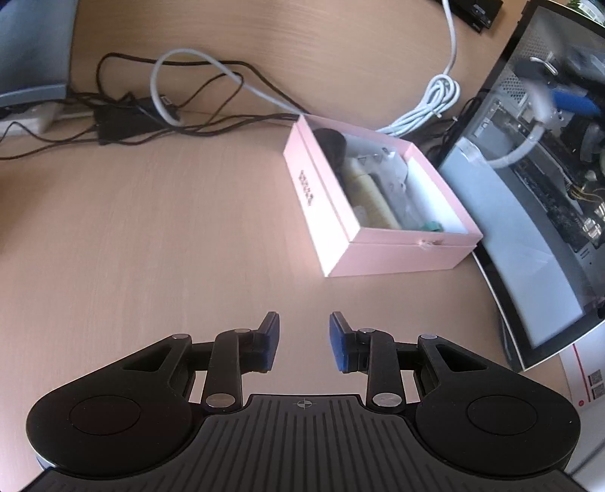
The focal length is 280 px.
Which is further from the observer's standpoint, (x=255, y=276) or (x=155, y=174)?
(x=155, y=174)

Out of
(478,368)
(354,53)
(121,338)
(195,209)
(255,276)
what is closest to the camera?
(478,368)

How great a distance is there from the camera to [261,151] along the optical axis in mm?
360

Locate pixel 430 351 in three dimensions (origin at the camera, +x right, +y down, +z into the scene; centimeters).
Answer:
(4.1, 3.3, 8.0)

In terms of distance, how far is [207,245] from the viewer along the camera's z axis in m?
0.243

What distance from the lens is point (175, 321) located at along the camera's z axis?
0.191m

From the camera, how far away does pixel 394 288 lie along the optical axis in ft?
0.939

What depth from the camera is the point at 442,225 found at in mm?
354

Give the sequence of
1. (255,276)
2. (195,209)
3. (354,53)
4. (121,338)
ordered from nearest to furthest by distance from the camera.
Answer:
(121,338)
(255,276)
(195,209)
(354,53)

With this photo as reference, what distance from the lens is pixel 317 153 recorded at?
27.9 centimetres

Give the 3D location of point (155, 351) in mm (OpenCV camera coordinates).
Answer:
(-47, 33, 77)

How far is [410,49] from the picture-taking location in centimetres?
33.5

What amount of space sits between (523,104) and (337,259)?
1.361ft

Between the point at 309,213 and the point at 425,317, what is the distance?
0.549ft

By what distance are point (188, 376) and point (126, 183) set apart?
255mm

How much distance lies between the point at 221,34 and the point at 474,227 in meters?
0.417

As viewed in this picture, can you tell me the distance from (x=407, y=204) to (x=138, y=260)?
350mm

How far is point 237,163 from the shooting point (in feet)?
1.080

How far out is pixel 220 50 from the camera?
30.7 cm

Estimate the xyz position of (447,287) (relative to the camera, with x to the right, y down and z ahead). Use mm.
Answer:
(181, 48, 317)

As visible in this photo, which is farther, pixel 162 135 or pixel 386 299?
pixel 162 135

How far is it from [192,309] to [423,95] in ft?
1.555

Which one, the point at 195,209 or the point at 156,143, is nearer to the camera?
the point at 195,209
